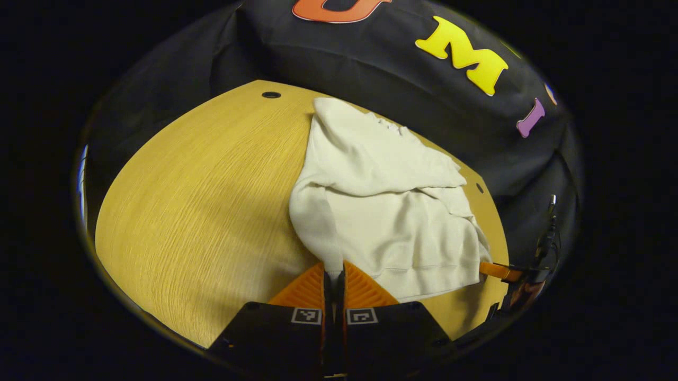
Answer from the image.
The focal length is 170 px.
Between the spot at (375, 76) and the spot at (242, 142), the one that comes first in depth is the spot at (242, 142).
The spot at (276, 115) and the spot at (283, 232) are 475 mm apart.
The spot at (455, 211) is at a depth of 495 mm.
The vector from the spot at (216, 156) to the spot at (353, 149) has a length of 380 mm.
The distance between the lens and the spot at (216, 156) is 347 mm.
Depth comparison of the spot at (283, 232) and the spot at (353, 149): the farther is the spot at (353, 149).
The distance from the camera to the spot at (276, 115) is 525 mm.
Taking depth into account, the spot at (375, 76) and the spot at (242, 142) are 618 mm apart.
